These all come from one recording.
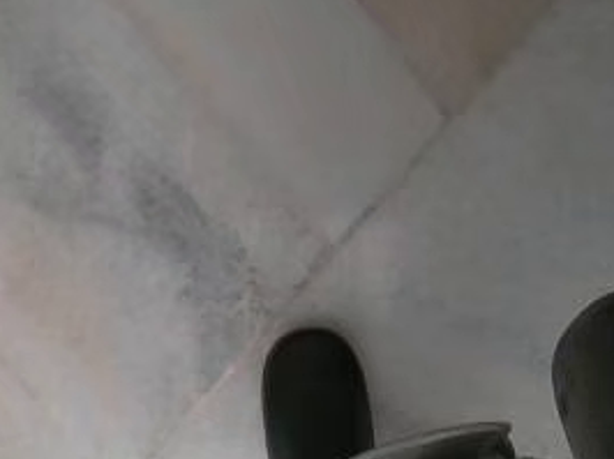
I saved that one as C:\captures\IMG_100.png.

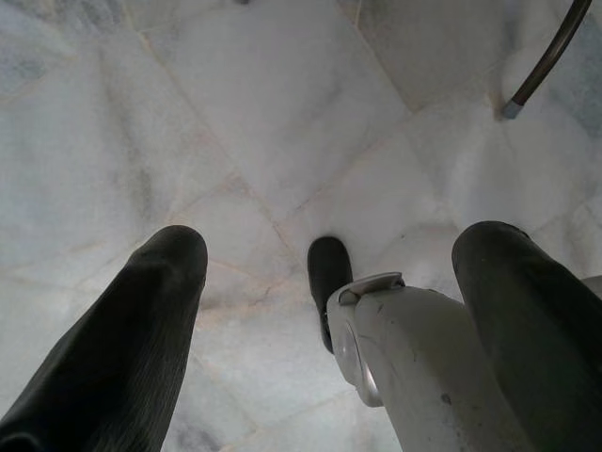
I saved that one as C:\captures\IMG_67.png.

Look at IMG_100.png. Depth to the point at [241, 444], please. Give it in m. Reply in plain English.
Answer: The estimated depth of the point at [241, 444] from the camera is 0.613 meters.
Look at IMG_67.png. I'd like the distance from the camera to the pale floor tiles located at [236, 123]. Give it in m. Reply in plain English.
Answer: From the lens, the pale floor tiles located at [236, 123] are about 0.595 meters away.
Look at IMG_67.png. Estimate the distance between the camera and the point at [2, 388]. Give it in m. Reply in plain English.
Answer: Seen from the camera, the point at [2, 388] lies at a depth of 0.618 meters.
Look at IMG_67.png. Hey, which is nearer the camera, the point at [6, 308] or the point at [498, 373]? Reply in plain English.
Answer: Looking at the point at [6, 308] and the point at [498, 373], what sits nearer the lens is the point at [498, 373].
